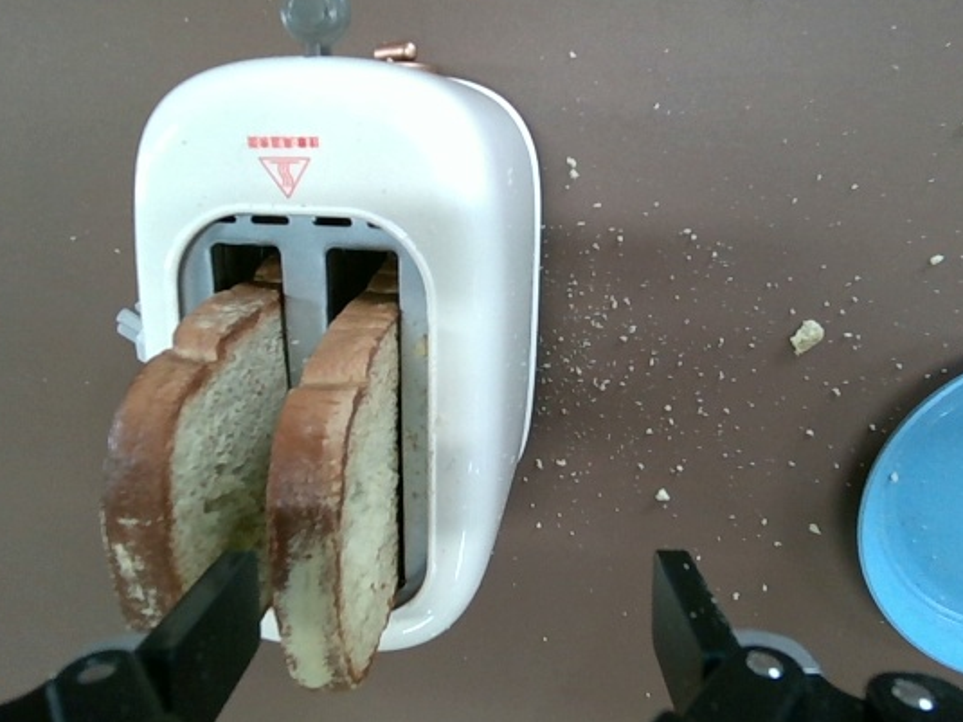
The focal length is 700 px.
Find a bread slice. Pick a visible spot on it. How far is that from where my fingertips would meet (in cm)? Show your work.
Where the fingertips would meet: pixel (457, 568), depth: about 16.4 cm
Bread slice: pixel (333, 485), depth: about 17.6 cm
Forward = object depth - fingertip depth = 17.6 - 16.4 = 1.2 cm
Right of the fingertips: about -3.2 cm
Down from the fingertips: about -1.7 cm
Total distance = sqrt(forward^2 + right^2 + down^2) = sqrt(1.2^2 + (-3.2)^2 + (-1.7)^2) = 3.8 cm
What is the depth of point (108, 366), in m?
0.437
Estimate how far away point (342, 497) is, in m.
0.180
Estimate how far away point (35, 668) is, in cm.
50.7
